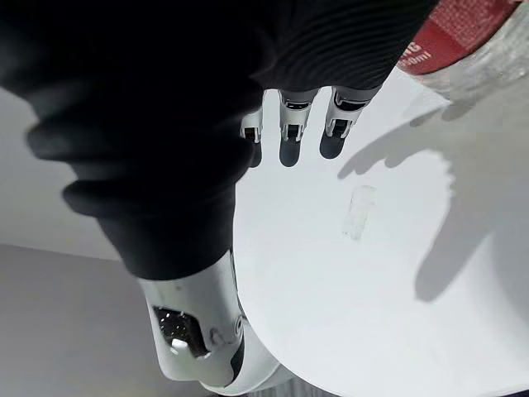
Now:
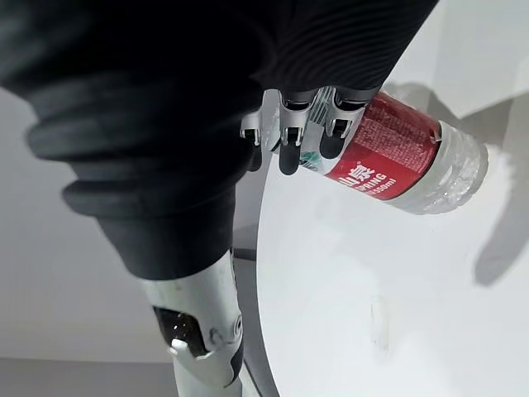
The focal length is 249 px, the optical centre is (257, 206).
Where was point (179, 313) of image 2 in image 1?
on the gripper
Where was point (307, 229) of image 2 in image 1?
hidden
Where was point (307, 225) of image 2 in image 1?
hidden
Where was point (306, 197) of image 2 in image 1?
hidden
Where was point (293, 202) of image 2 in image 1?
hidden
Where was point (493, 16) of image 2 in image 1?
out of view
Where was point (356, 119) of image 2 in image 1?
on the gripper
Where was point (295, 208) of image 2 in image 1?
hidden
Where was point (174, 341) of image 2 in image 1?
on the gripper
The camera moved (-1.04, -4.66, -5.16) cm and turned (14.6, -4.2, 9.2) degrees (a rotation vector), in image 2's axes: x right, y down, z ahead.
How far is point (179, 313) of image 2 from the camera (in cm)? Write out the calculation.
Match in image 1: it moves with the camera, so can't triangulate
Estimated depth ≈ 5.7 cm
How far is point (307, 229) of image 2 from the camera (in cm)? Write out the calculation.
Match in image 1: hidden, so can't triangulate
Estimated depth ≈ 34.5 cm
